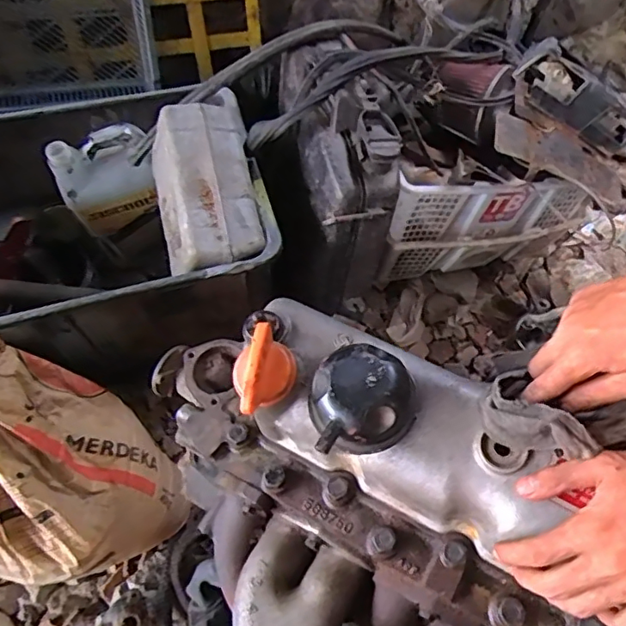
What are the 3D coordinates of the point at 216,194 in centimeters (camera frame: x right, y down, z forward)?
(-14.3, -17.8, 83.8)

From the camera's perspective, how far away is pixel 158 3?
94.4 cm

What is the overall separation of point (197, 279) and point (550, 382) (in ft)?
1.856

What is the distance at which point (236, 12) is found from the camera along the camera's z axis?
1023 mm

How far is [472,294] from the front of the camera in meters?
1.227

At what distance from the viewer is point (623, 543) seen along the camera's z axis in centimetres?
33.5

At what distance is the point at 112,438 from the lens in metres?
0.847

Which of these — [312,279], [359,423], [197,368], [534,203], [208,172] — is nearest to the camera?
[359,423]

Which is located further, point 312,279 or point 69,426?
point 312,279

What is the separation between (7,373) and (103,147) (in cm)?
43.5

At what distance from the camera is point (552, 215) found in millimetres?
1085

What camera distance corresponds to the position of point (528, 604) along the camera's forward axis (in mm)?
432

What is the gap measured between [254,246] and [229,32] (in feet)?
1.526

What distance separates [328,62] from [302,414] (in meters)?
0.634

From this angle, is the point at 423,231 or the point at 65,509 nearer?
the point at 65,509

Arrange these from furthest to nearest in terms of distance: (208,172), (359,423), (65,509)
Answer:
(208,172)
(65,509)
(359,423)

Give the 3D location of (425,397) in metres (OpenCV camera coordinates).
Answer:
(0.091, 0.067, 0.434)

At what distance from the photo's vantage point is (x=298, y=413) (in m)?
0.459

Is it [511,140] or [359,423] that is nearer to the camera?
[359,423]

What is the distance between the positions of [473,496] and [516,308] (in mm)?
888

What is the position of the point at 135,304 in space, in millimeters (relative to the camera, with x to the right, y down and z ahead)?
(-267, -13, 855)

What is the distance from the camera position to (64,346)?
0.884m

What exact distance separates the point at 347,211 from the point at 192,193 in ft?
0.773
